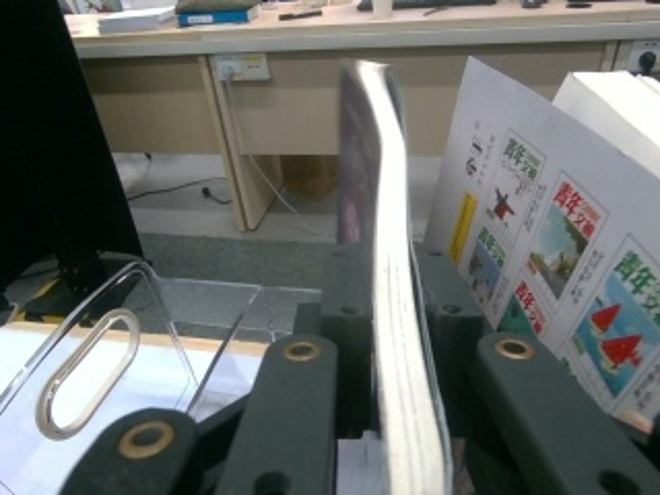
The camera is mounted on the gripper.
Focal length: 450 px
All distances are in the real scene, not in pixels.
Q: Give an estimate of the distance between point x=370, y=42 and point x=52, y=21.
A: 81.9 centimetres.
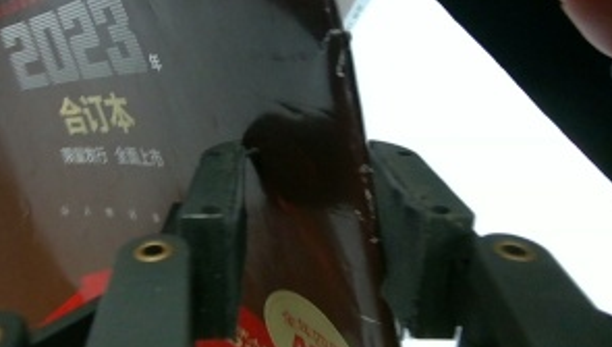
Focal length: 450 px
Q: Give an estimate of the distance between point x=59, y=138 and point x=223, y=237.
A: 12.9 centimetres.
